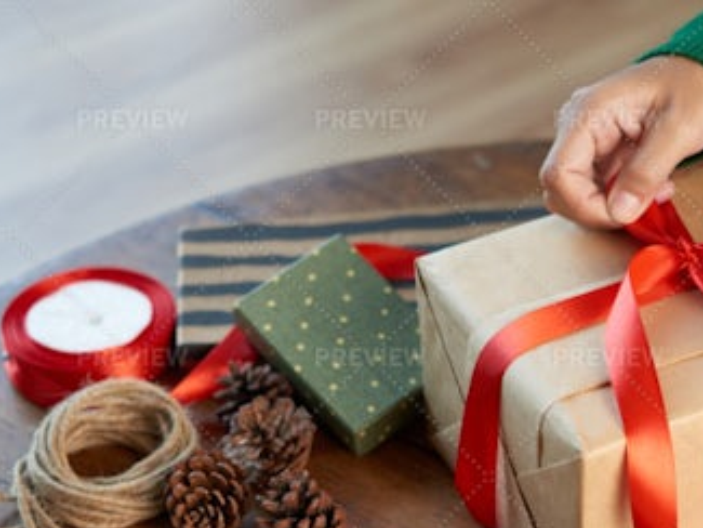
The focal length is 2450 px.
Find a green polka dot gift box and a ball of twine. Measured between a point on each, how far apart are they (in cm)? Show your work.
Green polka dot gift box: at (340, 342), depth ~ 135.4 cm
Ball of twine: at (107, 429), depth ~ 132.5 cm
Gap in the image plane ~ 13.4 cm
Depth gap = 135.4 - 132.5 = 2.9 cm
Distance = sqrt(gap in the image plane**2 + depth gap**2) = sqrt(13.4**2 + 2.9**2) = 13.7 cm
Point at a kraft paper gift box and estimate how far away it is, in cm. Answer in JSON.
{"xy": [695, 394], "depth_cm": 120.7}
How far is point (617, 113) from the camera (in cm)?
132.4
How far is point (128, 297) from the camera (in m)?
1.388
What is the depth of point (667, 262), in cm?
126.3
